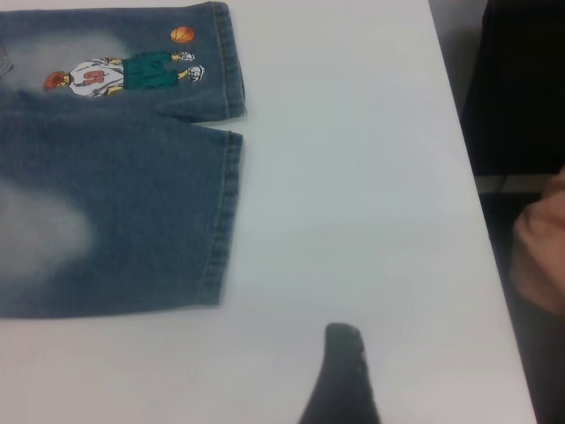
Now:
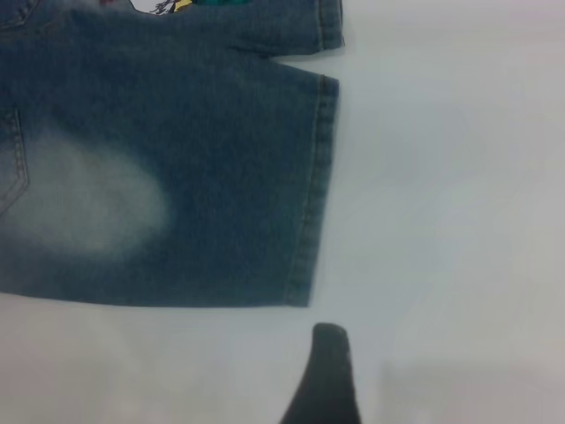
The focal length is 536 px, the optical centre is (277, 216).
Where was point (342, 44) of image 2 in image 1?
[245, 111]
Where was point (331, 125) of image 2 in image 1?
[237, 166]
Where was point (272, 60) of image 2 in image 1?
[188, 124]
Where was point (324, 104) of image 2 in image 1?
[231, 150]
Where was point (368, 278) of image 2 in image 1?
[271, 278]
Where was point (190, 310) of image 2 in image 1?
[109, 317]
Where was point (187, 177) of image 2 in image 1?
[112, 210]
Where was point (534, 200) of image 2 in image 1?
[401, 210]
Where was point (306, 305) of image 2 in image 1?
[217, 303]
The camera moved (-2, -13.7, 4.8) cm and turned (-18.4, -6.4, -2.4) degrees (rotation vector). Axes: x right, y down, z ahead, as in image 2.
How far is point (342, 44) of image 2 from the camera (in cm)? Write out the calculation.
Match in image 1: (245, 111)
Lens distortion: small
Without the rotation = (245, 111) rotated by (18.4, 6.4, 2.4) degrees = (314, -87)
Parallax in y = -87 − 44 = -131 px
Pixels from centre = -87 − 216 = -303 px
Depth = (focal length × move down − pixels from centre × move ahead) / parallax = (536 × (-13.7) − (-303) × 4.8) / (-131) = (-7343.2 − (-1454.4)) / (-131) = -5888.8 / (-131) = 45.0 cm
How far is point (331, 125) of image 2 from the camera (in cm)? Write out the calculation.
Match in image 1: (237, 166)
Lens distortion: small
Without the rotation = (237, 166) rotated by (18.4, 6.4, 2.4) degrees = (303, -20)
Parallax in y = -20 − 125 = -145 px
Pixels from centre = -20 − 216 = -236 px
Depth = (focal length × move down − pixels from centre × move ahead) / parallax = (536 × (-13.7) − (-236) × 4.8) / (-145) = (-7343.2 − (-1132.8)) / (-145) = -6210.4 / (-145) = 42.8 cm
